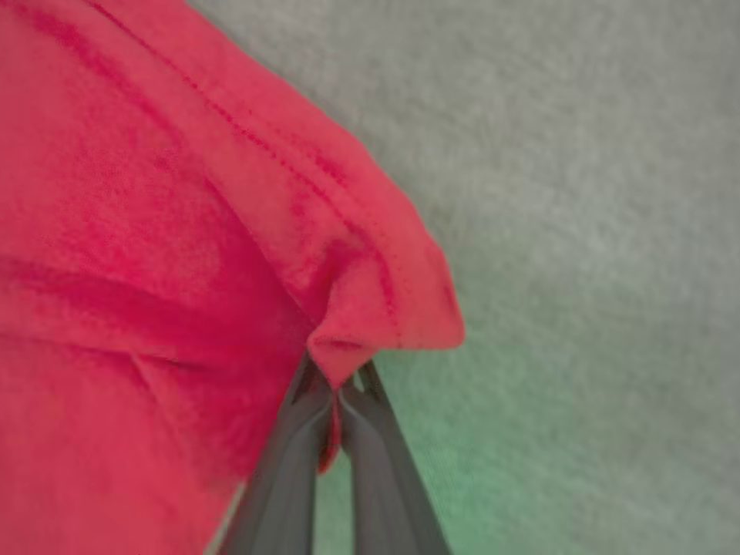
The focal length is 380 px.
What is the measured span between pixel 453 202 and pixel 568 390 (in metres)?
0.077

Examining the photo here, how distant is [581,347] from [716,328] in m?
0.057

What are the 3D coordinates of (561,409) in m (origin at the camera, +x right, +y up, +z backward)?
(0.066, -0.046, -0.141)

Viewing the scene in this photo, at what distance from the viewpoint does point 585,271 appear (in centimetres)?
14.5

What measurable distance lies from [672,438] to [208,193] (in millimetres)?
186

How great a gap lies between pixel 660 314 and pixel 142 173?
0.187m

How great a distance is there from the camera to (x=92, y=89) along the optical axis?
0.112m

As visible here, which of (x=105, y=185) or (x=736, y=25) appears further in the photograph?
(x=736, y=25)

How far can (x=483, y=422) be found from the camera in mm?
136

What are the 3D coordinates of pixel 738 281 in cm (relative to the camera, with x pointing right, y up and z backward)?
(14.1, -0.2, -15.7)

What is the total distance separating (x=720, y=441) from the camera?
0.154 m

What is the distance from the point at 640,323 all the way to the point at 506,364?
0.053 metres

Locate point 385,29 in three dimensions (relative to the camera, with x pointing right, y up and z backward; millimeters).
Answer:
(5, 89, -137)

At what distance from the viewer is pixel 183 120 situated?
0.113m

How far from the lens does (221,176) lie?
0.113 meters

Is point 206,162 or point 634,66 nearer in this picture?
point 206,162

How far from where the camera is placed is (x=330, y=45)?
0.133m

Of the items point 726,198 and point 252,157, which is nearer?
point 252,157

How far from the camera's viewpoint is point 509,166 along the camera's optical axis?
5.58 inches

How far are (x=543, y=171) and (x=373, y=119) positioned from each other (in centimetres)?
6.4

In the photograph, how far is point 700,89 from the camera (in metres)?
0.160
